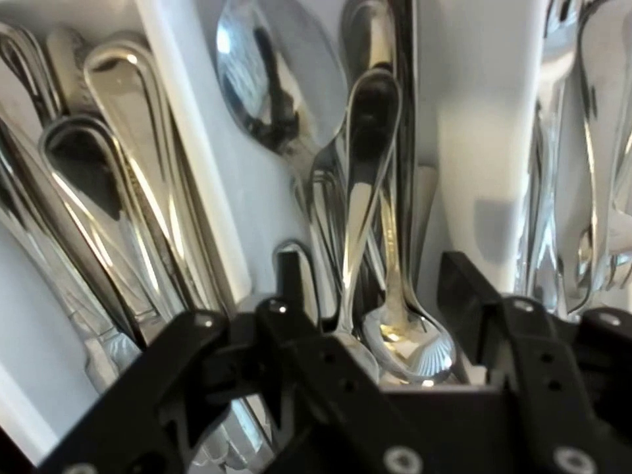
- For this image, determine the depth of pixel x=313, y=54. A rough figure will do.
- 0.14 m
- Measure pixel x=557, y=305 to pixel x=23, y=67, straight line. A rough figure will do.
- 0.23 m
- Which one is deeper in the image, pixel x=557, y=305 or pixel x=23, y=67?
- Pixel x=557, y=305
